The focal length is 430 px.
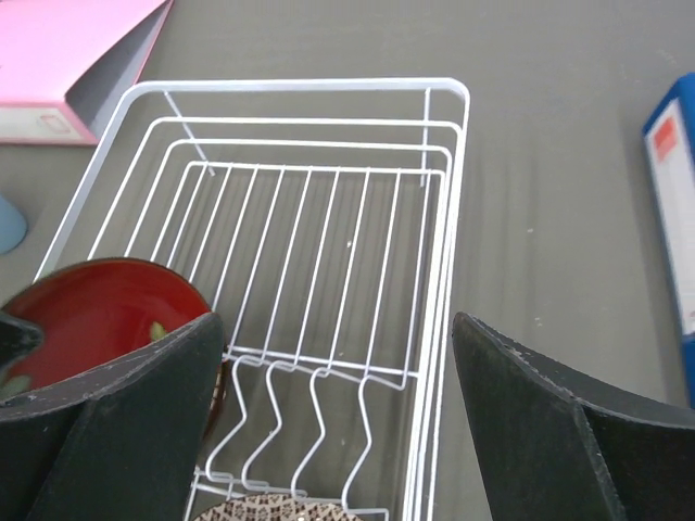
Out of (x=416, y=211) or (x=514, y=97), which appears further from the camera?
(x=514, y=97)

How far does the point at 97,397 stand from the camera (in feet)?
0.250

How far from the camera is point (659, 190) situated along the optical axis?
376 mm

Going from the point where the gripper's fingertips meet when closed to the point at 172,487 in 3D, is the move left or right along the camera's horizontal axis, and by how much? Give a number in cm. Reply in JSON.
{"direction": "left", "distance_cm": 4.0}

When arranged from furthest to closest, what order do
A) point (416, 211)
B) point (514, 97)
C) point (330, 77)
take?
point (330, 77), point (514, 97), point (416, 211)

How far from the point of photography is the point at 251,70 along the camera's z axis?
0.539m

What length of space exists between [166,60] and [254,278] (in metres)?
0.368

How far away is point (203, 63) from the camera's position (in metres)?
0.561

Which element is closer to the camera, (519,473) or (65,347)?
(519,473)

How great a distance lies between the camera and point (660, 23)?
1.508 ft

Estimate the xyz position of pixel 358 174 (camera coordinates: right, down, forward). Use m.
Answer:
(0.012, -0.094, 0.446)

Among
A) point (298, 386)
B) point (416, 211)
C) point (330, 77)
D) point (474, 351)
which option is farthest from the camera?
point (330, 77)

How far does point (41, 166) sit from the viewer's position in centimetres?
53.2

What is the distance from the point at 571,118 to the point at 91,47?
1.858ft

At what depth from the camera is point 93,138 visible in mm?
507

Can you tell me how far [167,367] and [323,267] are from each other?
309 millimetres

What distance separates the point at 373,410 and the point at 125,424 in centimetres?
28.8

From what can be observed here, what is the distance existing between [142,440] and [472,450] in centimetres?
29.4

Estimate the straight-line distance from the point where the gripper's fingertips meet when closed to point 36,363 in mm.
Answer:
195

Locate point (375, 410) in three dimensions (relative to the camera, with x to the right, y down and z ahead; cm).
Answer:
(2.3, 12.0, 34.8)

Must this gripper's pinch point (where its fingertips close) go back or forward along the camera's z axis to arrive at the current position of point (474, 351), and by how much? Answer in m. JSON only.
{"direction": "back", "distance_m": 0.024}

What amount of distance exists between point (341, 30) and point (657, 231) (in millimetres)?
426

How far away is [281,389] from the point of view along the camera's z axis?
0.369 metres

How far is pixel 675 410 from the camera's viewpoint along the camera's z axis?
2.78 inches

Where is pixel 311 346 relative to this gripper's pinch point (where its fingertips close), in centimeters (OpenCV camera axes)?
(-2.9, 5.4, 23.1)

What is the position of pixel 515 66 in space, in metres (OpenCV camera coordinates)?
(0.187, -0.220, 0.470)

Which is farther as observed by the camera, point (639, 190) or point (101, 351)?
point (639, 190)
